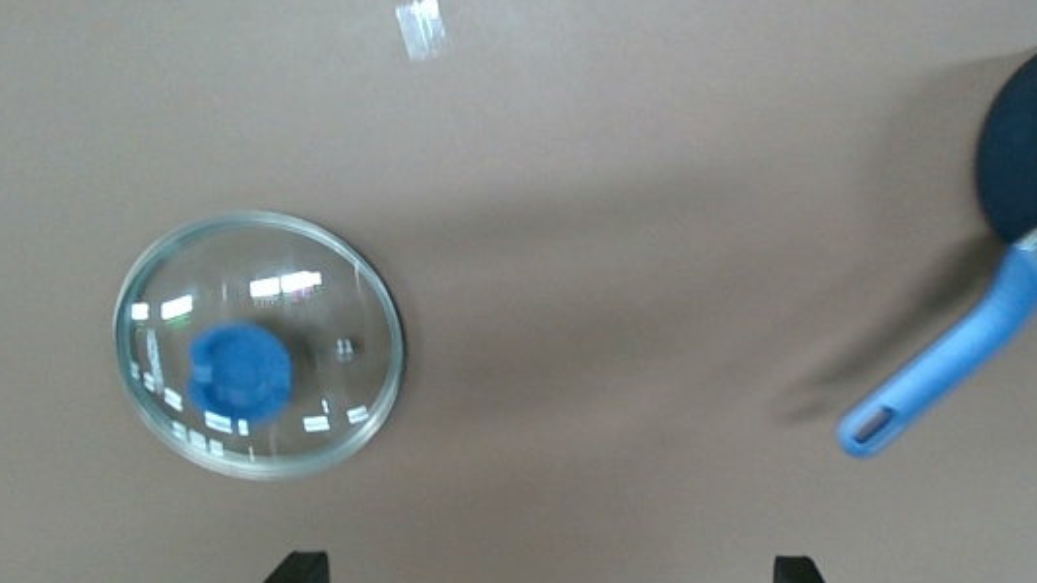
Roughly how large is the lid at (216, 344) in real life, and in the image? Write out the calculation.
Physical size ≈ 17.2 cm
Edges: (115, 344), (404, 344)
Size in pixels = 404 − 115 = 289 px
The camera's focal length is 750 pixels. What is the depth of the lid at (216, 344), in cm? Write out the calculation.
Depth = focal length × physical size ÷ size in pixels = 750 × 17.2 ÷ 289 = 44.6 cm
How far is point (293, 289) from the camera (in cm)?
45.6
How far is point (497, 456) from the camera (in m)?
0.506
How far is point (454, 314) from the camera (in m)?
0.476
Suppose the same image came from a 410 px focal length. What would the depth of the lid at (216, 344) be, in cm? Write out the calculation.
Depth = focal length × physical size ÷ size in pixels = 410 × 17.2 ÷ 289 = 24.4 cm
